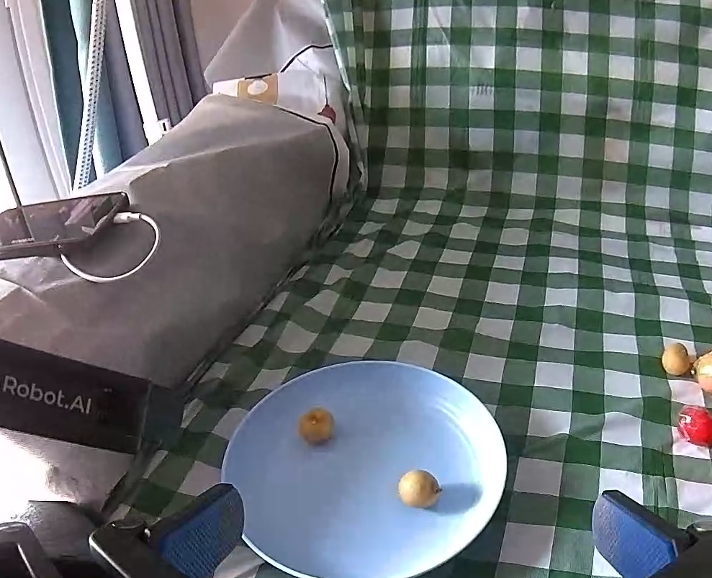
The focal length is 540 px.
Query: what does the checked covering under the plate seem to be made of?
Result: fabric or similar cloth
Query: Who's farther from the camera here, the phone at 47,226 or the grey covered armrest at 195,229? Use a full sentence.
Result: Between the phone at 47,226 and the grey covered armrest at 195,229, the more distant from the lens is the grey covered armrest.
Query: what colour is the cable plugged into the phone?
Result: white
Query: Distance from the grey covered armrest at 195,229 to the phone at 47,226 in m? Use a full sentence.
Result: A string stretched from the phone at 47,226 to the grey covered armrest at 195,229 would measure 0.134 m.
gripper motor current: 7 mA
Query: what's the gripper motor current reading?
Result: 7 mA
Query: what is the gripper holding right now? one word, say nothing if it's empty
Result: nothing
